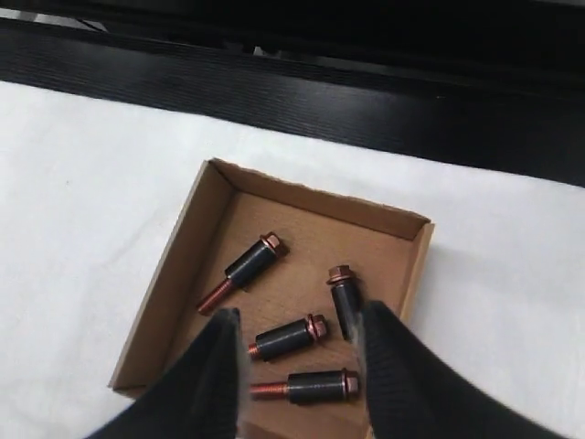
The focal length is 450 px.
What's the as-the-crow-flies distance from the spot at pixel x=352, y=366 to the spot at pixel x=43, y=145? (Unit: meters) A rough figure will do. Leave out the unit.
0.29

Compare the spot at pixel x=43, y=145 with the spot at pixel x=361, y=215: which one is closer to the camera?
spot at pixel x=361, y=215

For my depth test, please say which of the spot at pixel x=174, y=87 and the spot at pixel x=352, y=366 is the farther object.
spot at pixel x=174, y=87

